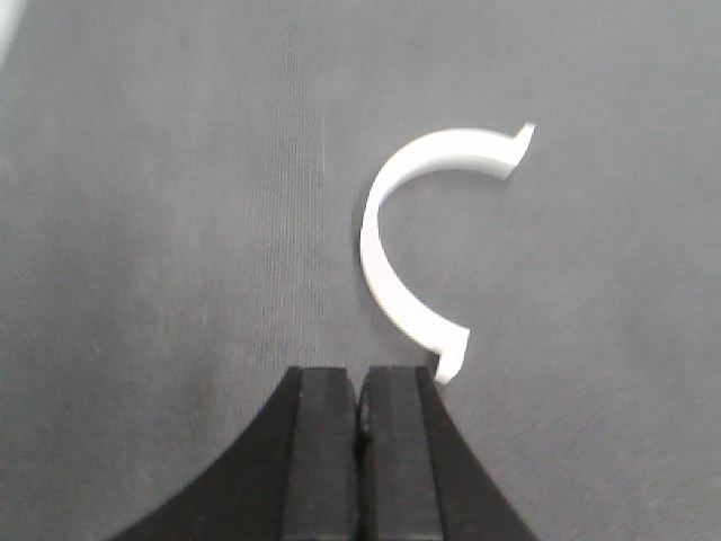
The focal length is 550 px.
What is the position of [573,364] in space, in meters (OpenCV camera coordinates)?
(0.145, 0.076, 0.360)

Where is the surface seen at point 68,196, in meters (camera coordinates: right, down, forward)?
(-0.182, -0.032, 0.365)

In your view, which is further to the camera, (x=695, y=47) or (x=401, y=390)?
(x=695, y=47)

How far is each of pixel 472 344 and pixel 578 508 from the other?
10.9 centimetres

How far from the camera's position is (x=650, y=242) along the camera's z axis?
407mm

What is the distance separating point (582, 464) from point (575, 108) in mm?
274

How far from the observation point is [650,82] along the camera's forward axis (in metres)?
0.479

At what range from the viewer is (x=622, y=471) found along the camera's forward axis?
335 millimetres

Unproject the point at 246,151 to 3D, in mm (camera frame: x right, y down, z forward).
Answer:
(-72, -67, 396)

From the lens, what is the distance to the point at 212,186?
38.0 centimetres

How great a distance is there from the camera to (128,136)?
1.276ft

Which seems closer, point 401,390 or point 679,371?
point 401,390

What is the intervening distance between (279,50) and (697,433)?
396 millimetres

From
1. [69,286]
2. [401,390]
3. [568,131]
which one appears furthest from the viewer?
[568,131]

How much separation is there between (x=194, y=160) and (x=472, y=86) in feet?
0.746

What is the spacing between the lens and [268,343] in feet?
1.110

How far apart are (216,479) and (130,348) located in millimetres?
274

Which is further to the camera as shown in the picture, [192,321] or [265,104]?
[265,104]

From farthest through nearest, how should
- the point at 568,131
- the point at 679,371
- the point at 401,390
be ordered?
the point at 568,131, the point at 679,371, the point at 401,390

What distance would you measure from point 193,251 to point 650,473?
312 mm

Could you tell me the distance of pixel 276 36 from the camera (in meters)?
0.447

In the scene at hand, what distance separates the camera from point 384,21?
470mm

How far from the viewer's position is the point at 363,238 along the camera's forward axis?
0.357m
